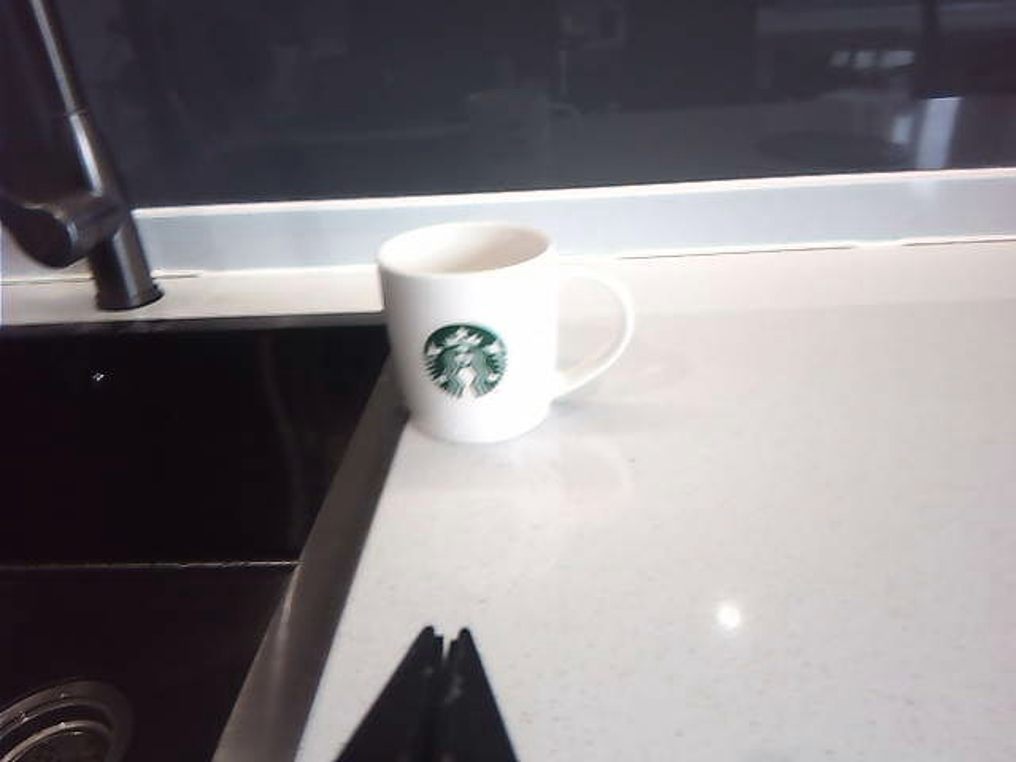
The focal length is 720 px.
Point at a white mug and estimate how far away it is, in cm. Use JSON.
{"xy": [467, 286], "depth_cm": 31.4}
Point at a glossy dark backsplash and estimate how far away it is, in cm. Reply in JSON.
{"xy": [224, 99], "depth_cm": 56.7}
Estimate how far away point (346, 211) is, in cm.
58.7
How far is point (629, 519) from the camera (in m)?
0.294
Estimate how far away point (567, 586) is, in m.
0.262
